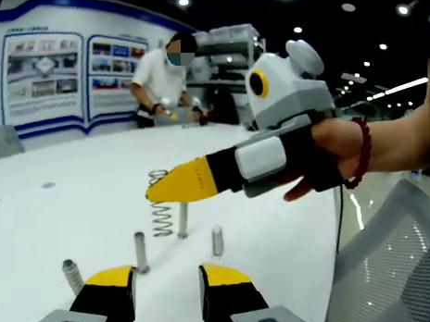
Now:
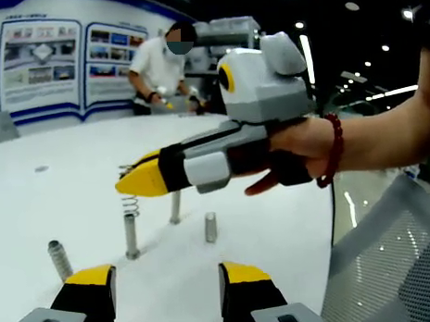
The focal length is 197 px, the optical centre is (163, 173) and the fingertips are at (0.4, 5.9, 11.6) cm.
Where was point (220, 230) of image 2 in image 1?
[226, 243]
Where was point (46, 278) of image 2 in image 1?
[59, 295]
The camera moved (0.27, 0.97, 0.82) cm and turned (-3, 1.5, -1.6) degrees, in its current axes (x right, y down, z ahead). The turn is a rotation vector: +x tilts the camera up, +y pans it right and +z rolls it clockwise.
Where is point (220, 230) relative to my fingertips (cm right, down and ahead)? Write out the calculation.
Match in image 1: (226, 243)
Lens distortion: small
Corrected for the turn = (226, 243) rotated by (3, -1.5, 1.6) degrees = (218, 233)
Disparity in y = 233 - 230 = 3 px, too small to triangulate
Depth ≈ 26.4 cm
Right of the camera ≈ 8.0 cm
Down from the camera ≈ 8.0 cm
From the fingertips = (right, down, depth) - fingertips = (8.0, 8.0, 26.4) - (0.4, 5.9, 11.6) = (7.6, 2.1, 14.8) cm
Between the fingers? no
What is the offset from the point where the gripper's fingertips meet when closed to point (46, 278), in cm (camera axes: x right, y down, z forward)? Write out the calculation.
Match in image 1: (59, 295)
Lens distortion: too large to triangulate
Depth ≈ 16.8 cm
Right of the camera ≈ -13.0 cm
Down from the camera ≈ 11.6 cm
From the fingertips = (right, down, depth) - fingertips = (-13.0, 11.6, 16.8) - (0.4, 5.9, 11.6) = (-13.4, 5.7, 5.2) cm
Between the fingers? no
